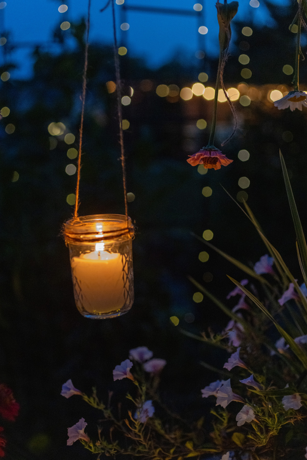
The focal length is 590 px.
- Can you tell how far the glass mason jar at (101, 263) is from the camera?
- 595 mm
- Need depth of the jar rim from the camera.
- 620 mm
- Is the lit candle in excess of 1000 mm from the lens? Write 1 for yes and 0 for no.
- 0
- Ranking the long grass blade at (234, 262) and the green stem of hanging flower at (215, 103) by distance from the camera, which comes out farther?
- the long grass blade
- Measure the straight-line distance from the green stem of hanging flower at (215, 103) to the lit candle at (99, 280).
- 213 mm
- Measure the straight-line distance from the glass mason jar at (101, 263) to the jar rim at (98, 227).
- 44 mm
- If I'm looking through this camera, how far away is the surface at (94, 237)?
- 569 mm
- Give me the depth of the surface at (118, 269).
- 609 mm
